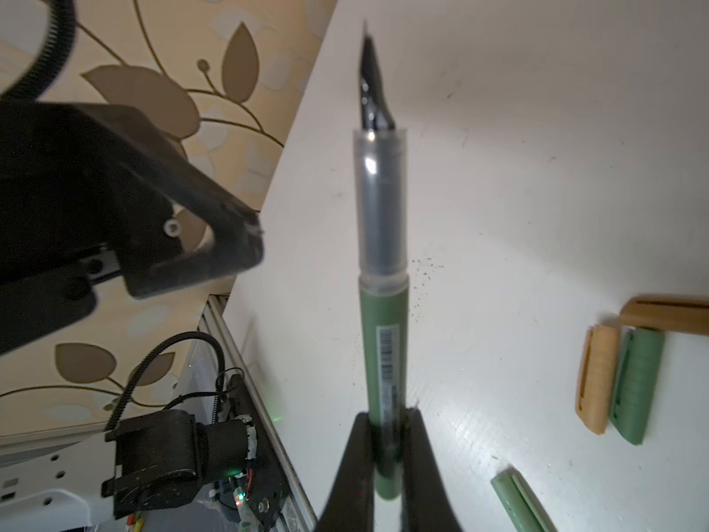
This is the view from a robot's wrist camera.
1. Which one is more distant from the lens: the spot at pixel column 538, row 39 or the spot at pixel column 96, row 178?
the spot at pixel column 538, row 39
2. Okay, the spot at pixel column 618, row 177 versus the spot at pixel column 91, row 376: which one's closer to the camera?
the spot at pixel column 618, row 177
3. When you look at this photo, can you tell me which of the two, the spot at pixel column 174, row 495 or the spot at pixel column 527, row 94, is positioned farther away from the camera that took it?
the spot at pixel column 174, row 495
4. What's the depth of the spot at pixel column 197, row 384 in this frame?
24.2 inches
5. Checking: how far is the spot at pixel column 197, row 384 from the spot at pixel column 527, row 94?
26.8 inches
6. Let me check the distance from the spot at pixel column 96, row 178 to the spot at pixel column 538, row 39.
12.1 inches
